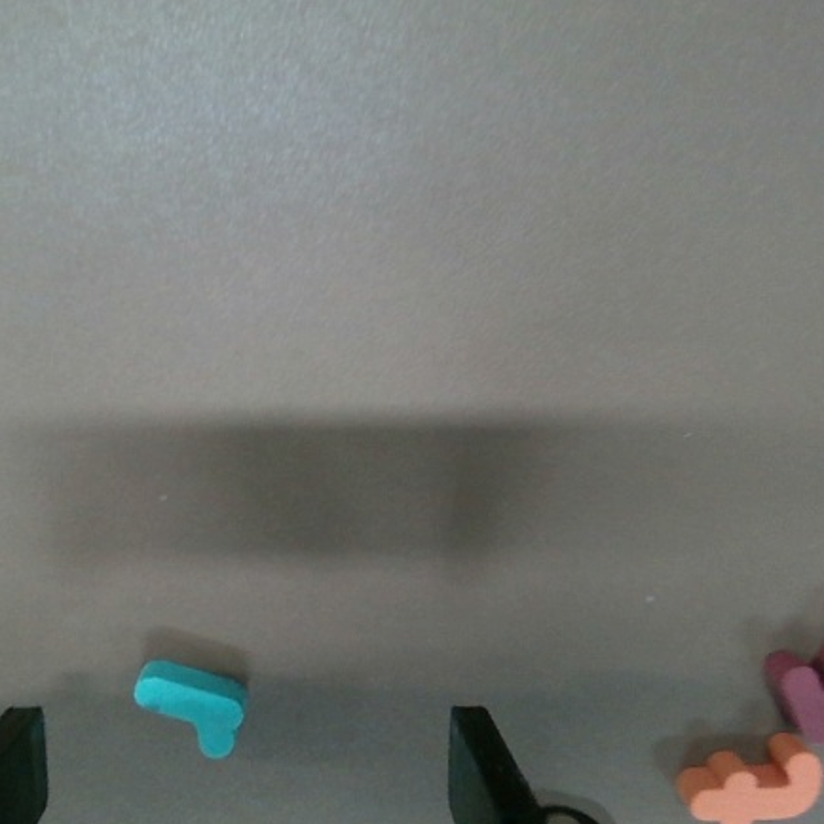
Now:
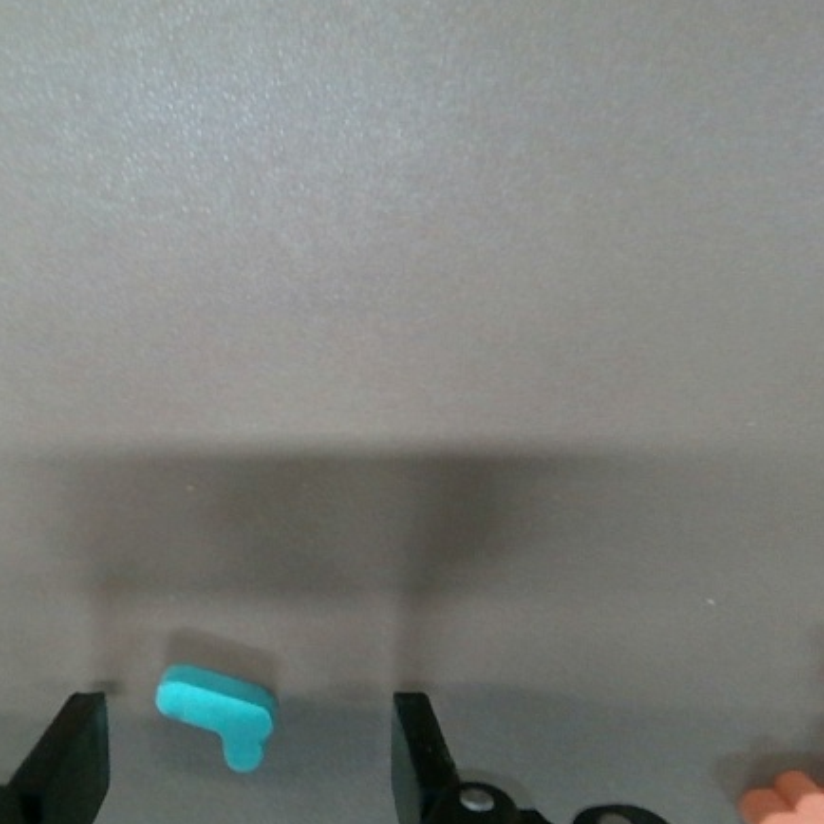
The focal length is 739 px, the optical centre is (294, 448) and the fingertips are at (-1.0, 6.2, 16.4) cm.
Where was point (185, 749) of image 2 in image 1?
[163, 737]
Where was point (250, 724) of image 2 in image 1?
[223, 715]
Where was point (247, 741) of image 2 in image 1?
[220, 730]
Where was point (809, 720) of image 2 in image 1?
[739, 705]
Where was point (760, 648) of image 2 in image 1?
[696, 640]
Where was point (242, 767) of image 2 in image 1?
[215, 754]
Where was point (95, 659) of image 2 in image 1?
[75, 642]
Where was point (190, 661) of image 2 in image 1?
[168, 656]
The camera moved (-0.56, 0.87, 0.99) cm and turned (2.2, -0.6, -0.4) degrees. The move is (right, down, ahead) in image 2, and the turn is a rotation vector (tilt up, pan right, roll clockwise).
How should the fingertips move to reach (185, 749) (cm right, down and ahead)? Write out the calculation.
Same point in image 1: (163, 737)
Lens distortion: small
With the camera's turn undone = (163, 737) rotated by (-2.2, 0.6, 0.4) degrees = (167, 769)
Shift in y = 769 - 749 = 20 px
Pixels from centre = 769 - 448 = 321 px
Depth = (focal length × move down - pixels from centre × move ahead) / shift = (739 × 0.87 - 321 × 0.99) / 20 = (642.93 - 317.79) / 20 = 325.14 / 20 = 16.3 cm
Right of the camera = (x - centre x) × depth / focal length = (185 - 294) × 16.3 / 739 = -2.4 cm
Down from the camera = (y - centre y) × depth / focal length = (749 - 448) × 16.3 / 739 = 6.6 cm
Offset = (right, down, depth) - fingertips = (-2.4, 6.6, 16.3) - (-1.0, 6.2, 16.4) = (-1.4, 0.4, -0.1) cm
Between the fingers? yes
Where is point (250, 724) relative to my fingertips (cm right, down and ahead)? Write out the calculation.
Same point in image 1: (223, 715)
Lens distortion: small
With the camera's turn undone = (223, 715) rotated by (-2.2, 0.6, 0.4) degrees = (228, 747)
Shift in y = 747 - 724 = 23 px
Pixels from centre = 747 - 448 = 299 px
Depth = (focal length × move down - pixels from centre × move ahead) / shift = (739 × 0.87 - 299 × 0.99) / 23 = (642.93 - 296.01) / 23 = 346.92 / 23 = 15.1 cm
Right of the camera = (x - centre x) × depth / focal length = (250 - 294) × 15.1 / 739 = -0.9 cm
Down from the camera = (y - centre y) × depth / focal length = (724 - 448) × 15.1 / 739 = 5.6 cm
Offset = (right, down, depth) - fingertips = (-0.9, 5.6, 15.1) - (-1.0, 6.2, 16.4) = (0.1, -0.6, -1.3) cm
Between the fingers? yes
